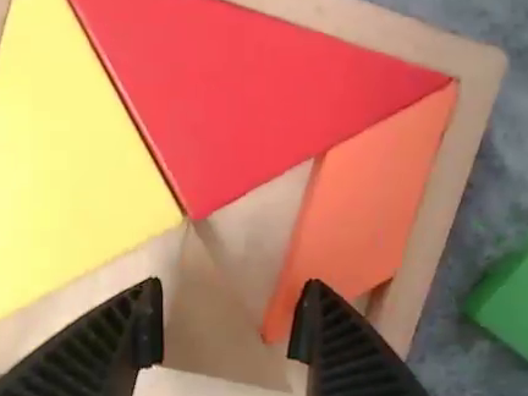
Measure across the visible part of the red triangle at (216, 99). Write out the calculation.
Actual size: about 4.6 cm
Edges: (183, 200), (247, 9)
Size in pixels = sqrt((247 - 183)^2 + (200 - 9)^2) = 201 px
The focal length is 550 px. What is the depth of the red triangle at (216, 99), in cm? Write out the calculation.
Depth = focal length * actual size / size in pixels = 550 * 4.6 / 201 = 12.6 cm
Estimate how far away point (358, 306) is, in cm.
14.1
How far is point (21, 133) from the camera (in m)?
0.12
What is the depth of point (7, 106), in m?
0.12
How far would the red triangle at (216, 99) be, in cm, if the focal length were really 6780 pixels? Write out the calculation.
Depth = focal length * actual size / size in pixels = 6780 * 4.6 / 201 = 155.2 cm
